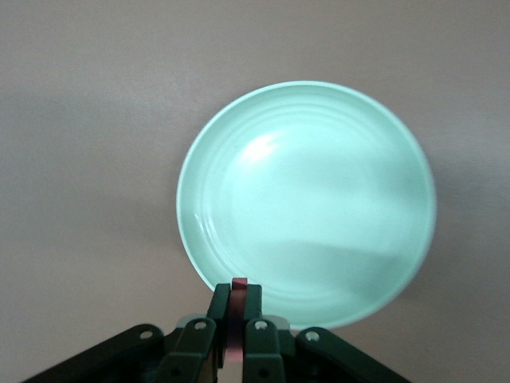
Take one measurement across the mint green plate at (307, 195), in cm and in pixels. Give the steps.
Actual size ≈ 19.8 cm
Opposite edges: (192, 145), (423, 257)
Size in pixels = √((423 − 192)² + (257 − 145)²) = 257 px
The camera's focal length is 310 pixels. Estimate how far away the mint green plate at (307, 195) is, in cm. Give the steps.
Depth = focal length × actual size / size in pixels = 310 × 19.8 / 257 = 23.9 cm
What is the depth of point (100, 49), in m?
0.266
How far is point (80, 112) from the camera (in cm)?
27.8
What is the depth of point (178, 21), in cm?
25.4
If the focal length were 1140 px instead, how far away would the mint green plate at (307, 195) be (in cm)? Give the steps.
Depth = focal length × actual size / size in pixels = 1140 × 19.8 / 257 = 87.8 cm
